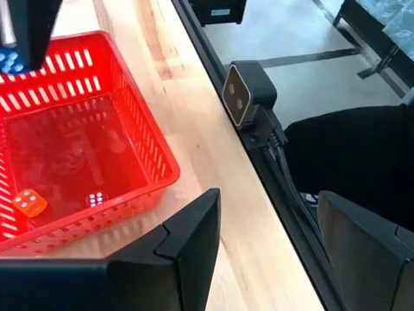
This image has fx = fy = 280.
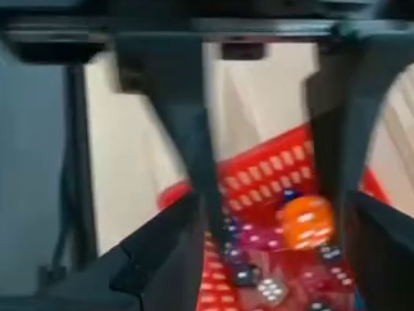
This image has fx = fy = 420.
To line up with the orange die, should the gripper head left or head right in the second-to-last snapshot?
left
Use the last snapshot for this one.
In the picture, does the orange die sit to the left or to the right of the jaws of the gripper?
right
